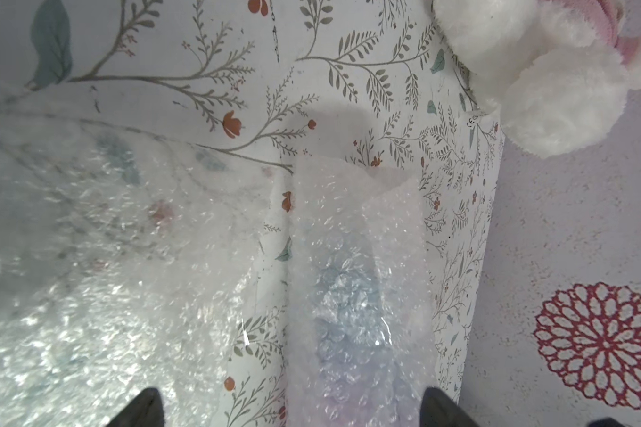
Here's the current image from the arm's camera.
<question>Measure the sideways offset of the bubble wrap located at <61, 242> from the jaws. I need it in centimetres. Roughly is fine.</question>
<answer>It's 8 cm left.</answer>
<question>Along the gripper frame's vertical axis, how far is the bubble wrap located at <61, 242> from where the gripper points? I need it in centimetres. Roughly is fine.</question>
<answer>The TCP, moving up or down in gripper coordinates to center on the bubble wrap located at <61, 242>, needs to go 3 cm up.</answer>
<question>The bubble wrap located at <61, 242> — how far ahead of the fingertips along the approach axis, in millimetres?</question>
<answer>The bubble wrap located at <61, 242> is 37 mm ahead.</answer>
